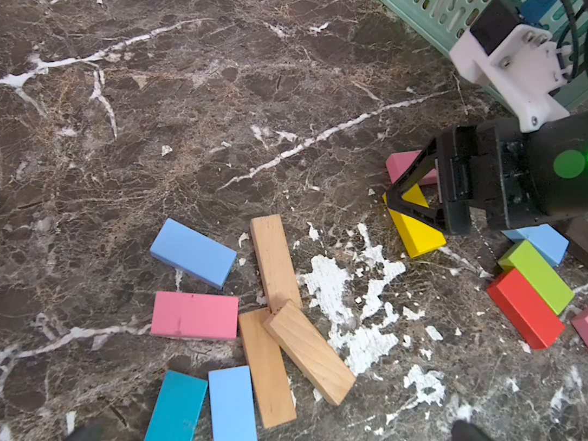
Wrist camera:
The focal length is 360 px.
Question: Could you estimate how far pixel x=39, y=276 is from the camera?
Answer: 10.1in

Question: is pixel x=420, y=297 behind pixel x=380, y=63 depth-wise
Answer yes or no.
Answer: no

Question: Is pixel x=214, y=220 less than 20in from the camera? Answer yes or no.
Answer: yes

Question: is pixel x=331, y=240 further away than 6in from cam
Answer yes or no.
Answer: yes

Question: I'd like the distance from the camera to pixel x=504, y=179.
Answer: 8.9in

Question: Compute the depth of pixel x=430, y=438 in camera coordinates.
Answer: 10.8in

